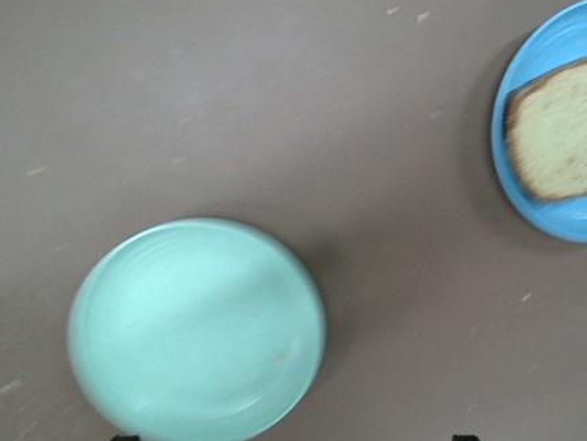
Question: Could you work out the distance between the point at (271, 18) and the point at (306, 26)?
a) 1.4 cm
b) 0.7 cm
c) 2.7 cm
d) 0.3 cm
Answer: c

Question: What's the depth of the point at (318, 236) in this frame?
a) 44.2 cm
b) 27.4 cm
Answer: a

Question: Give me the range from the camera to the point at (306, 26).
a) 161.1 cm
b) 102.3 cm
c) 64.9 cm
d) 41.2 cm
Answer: d

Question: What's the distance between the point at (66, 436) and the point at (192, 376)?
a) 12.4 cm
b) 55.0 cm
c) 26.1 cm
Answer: a

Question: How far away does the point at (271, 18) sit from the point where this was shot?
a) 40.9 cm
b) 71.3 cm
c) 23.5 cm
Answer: a

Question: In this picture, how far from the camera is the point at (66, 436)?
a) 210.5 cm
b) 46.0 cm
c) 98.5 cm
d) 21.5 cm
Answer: b

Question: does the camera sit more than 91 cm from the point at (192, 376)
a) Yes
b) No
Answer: b

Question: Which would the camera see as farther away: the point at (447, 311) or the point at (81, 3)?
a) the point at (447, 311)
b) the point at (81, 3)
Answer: a

